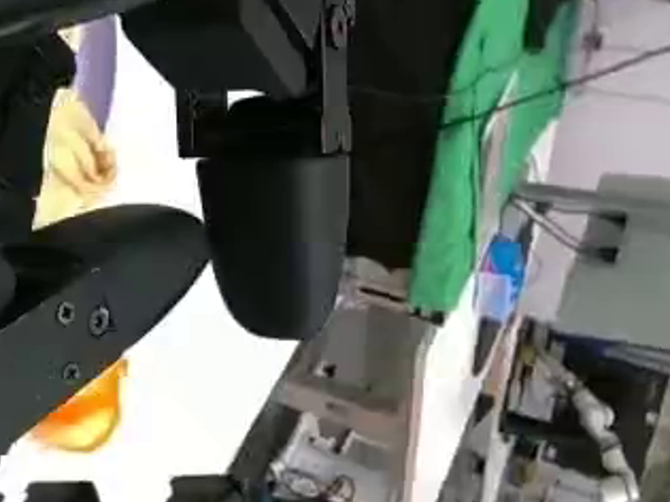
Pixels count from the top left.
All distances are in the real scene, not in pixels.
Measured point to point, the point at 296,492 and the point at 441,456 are 1.18m apart.
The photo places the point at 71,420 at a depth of 0.47m.
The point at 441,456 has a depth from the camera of 1.63m.
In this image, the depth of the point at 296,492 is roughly 2.70m.
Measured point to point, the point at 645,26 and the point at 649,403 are 1.16m apart.
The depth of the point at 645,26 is 1.97m.
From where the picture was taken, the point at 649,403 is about 2.59m away.
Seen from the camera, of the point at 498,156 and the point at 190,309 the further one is the point at 498,156.
